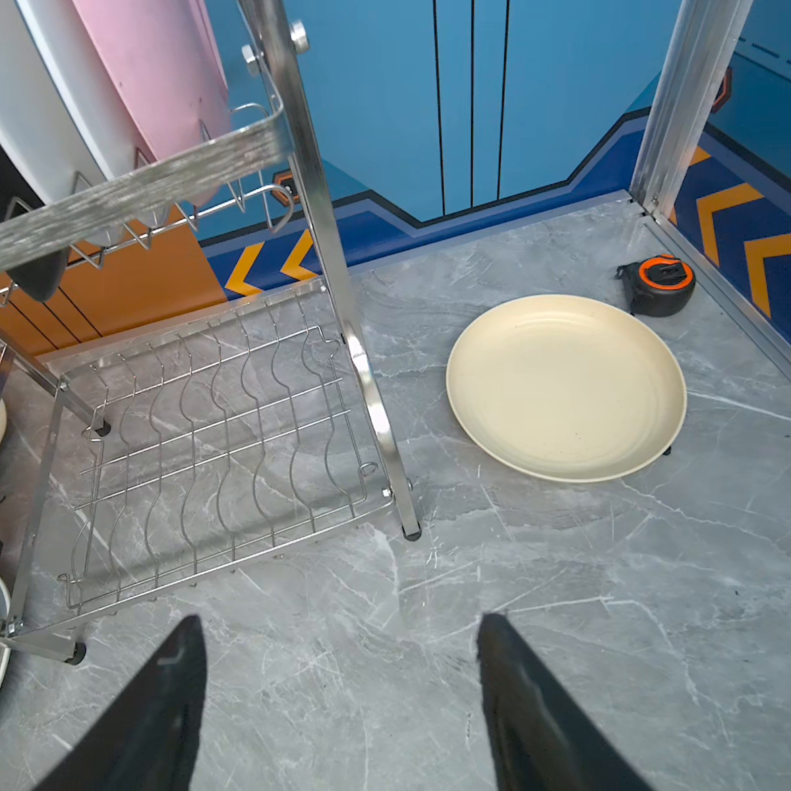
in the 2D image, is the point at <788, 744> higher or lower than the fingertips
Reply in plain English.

In the 2D image, the point at <788, 744> appears lower than the fingertips.

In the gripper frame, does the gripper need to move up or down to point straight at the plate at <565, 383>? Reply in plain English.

Go down.

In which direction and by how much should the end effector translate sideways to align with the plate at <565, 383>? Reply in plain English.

About 22.1 cm right.

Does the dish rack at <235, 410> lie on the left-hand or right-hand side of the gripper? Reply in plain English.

Left, as far as I can tell.

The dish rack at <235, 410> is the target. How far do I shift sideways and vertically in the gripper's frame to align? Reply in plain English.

Shift 11.5 cm left and 16.5 cm down.

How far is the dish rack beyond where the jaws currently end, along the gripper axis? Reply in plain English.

Roughly 37.8 cm.

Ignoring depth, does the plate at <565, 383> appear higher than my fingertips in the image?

Yes.

